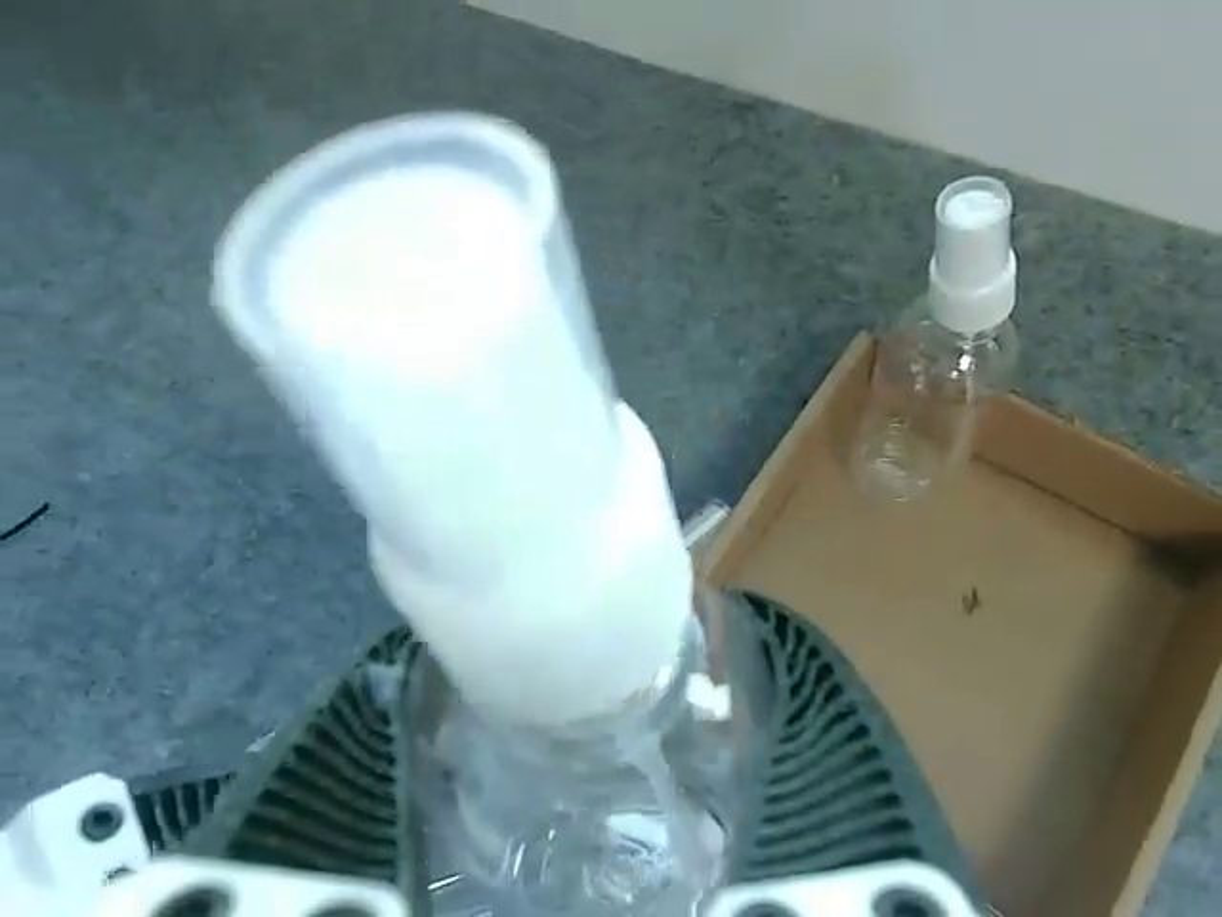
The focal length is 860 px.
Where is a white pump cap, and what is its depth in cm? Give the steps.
Position in the image: (974, 268)
Edge pixels: (934, 255), (1014, 255)
Size in pixels = 1014 - 934 = 80 px
Actual size ~ 2.1 cm
Depth = focal length * actual size / size in pixels = 860 * 2.1 / 80 = 22.6 cm
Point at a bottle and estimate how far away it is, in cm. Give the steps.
Position in the image: (948, 354)
Edge pixels: (896, 322), (1014, 366)
Size in pixels = sqrt((1014 - 896)**2 + (366 - 322)**2) = 126 px
Actual size ~ 3.7 cm
Depth = focal length * actual size / size in pixels = 860 * 3.7 / 126 = 25.3 cm
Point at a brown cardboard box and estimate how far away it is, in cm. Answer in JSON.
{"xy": [1028, 612], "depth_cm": 30.6}
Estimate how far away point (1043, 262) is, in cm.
37.2
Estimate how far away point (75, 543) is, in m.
0.352
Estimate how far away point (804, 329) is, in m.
0.367
